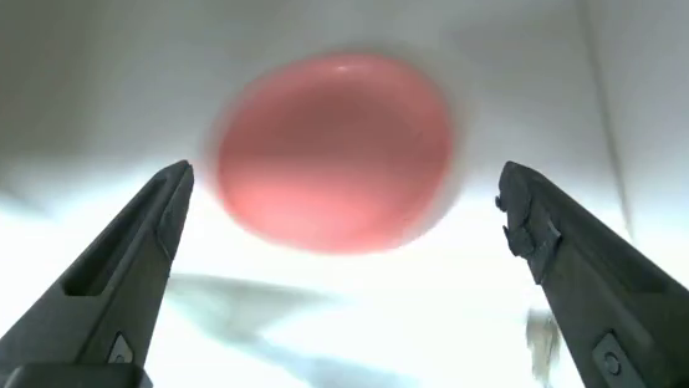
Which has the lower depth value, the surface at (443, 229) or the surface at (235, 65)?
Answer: surface at (443, 229)
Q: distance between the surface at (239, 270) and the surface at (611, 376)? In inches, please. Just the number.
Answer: 8
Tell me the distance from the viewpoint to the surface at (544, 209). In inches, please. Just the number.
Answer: 4
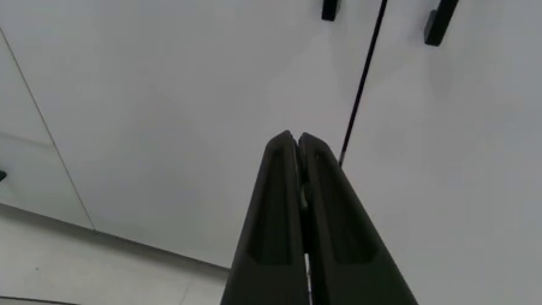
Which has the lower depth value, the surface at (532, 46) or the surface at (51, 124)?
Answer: surface at (532, 46)
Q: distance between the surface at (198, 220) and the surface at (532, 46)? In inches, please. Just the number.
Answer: 18
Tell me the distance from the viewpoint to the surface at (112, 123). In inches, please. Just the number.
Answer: 19
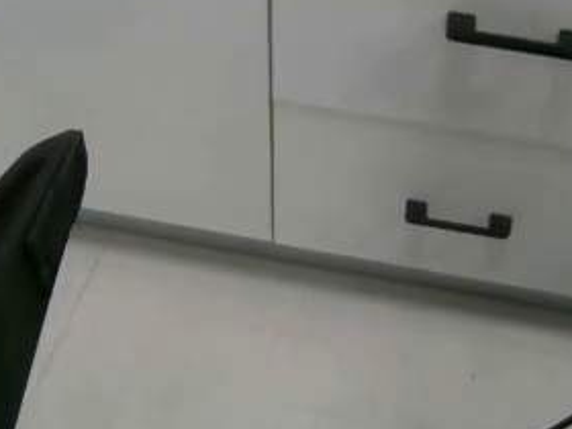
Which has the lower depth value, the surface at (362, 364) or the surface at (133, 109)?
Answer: surface at (133, 109)
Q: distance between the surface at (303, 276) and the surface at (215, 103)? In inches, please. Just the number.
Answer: 12
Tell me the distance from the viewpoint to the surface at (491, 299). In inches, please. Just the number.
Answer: 33
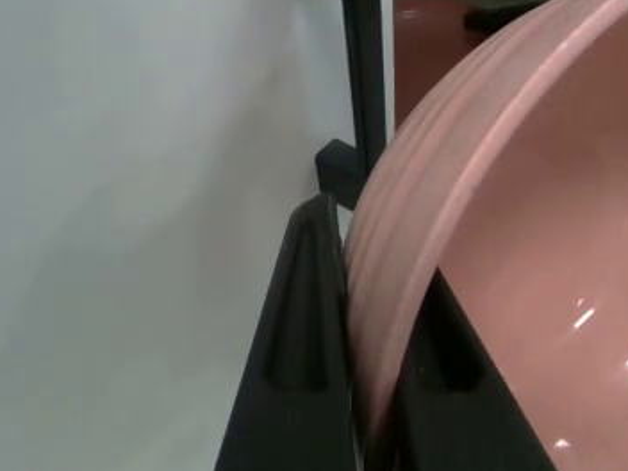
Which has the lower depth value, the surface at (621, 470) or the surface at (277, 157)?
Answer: surface at (621, 470)
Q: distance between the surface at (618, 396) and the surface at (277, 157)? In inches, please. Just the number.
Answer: 5
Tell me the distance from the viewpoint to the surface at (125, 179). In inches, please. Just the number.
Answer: 6
